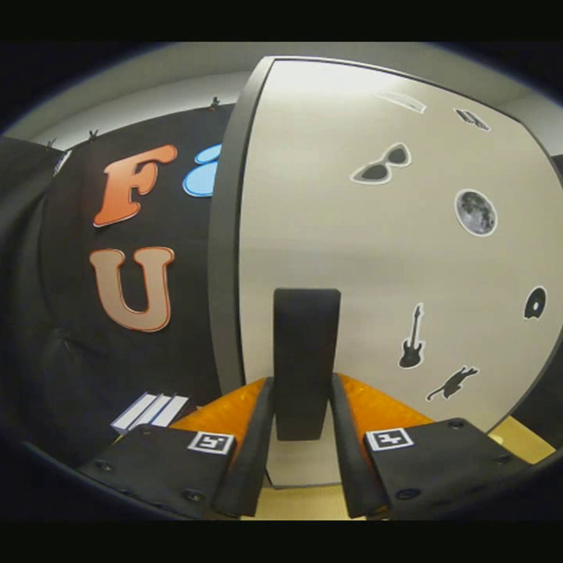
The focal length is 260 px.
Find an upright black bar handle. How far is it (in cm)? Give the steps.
Location: (306, 344)
Edge pixels: (273, 364), (333, 365)
Size in the image = √((333 - 273)² + (365 - 364)²) = 60 px
True size ≈ 3.3 cm
Distance = focal length · true size / size in the image = 260 · 3.3 / 60 = 14.3 cm
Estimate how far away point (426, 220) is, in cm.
17.6
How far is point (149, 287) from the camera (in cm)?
63.2
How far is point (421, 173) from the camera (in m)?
0.17
